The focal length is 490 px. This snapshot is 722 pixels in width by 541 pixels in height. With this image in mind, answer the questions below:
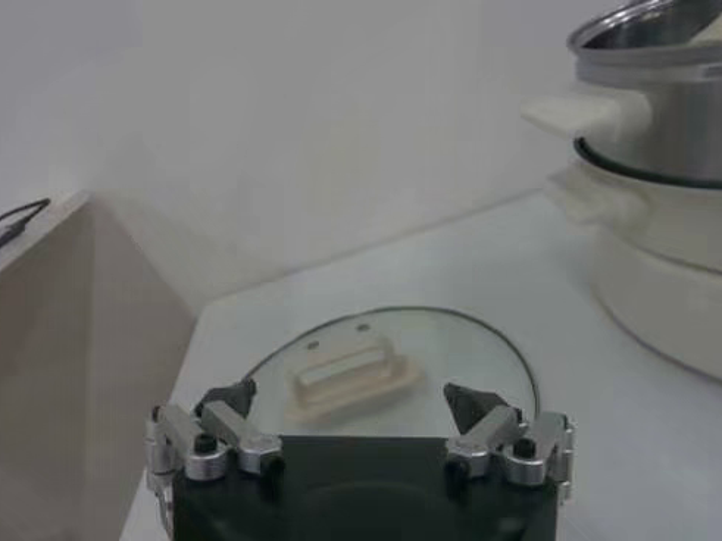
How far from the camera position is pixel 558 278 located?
1.580 ft

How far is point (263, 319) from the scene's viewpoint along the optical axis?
58.6 centimetres

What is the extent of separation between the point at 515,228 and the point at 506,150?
108 mm

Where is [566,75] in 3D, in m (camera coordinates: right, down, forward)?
(0.244, -0.232, 0.588)

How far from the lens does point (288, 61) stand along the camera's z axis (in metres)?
0.558

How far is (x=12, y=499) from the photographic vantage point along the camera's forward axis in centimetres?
83.4

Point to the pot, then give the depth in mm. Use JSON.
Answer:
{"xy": [699, 296], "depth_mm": 307}

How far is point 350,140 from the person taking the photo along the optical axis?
23.80 inches

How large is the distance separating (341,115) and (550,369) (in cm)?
37.7

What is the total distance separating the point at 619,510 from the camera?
283mm

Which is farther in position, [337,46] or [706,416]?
[337,46]

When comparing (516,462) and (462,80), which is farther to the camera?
(462,80)

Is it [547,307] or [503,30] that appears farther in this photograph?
[503,30]

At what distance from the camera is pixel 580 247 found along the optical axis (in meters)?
0.513

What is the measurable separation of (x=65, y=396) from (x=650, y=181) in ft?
2.707

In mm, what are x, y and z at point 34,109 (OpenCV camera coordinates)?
(-396, -195, 560)

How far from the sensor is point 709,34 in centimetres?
35.9

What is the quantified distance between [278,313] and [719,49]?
47.0cm
